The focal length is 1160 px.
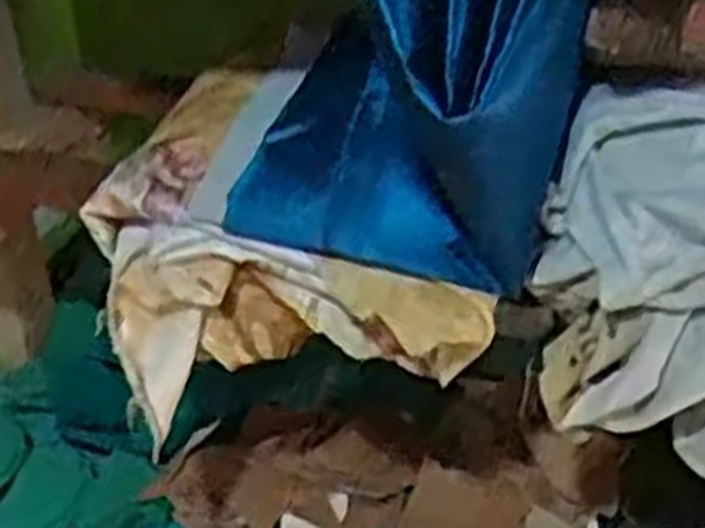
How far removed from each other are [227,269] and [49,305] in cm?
38.0

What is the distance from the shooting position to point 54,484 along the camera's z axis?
903 millimetres

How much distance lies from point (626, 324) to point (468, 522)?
0.264m

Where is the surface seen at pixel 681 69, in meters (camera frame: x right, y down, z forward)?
(0.193, -0.114, 0.674)

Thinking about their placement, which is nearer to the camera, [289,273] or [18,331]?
[289,273]

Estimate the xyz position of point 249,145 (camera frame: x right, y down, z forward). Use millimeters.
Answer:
(-61, -70, 688)

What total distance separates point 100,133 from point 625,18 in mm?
507

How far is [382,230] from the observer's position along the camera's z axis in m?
0.648

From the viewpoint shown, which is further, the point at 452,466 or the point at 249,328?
the point at 452,466

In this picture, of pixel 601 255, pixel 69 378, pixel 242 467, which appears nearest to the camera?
pixel 601 255

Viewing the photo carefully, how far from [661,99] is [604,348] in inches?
5.56

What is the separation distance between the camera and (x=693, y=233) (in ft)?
1.969

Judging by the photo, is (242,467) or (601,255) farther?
(242,467)

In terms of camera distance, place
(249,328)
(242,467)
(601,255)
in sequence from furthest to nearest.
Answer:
1. (242,467)
2. (249,328)
3. (601,255)

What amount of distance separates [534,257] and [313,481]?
30.0cm

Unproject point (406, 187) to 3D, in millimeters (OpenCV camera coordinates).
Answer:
(30, -43, 643)

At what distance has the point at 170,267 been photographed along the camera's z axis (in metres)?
0.682

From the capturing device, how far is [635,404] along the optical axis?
0.637m

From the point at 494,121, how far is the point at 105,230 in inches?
9.65

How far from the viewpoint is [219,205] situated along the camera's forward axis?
662 mm

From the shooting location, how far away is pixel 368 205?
2.131ft

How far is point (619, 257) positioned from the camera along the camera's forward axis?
0.611 m

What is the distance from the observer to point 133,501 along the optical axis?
87.2cm
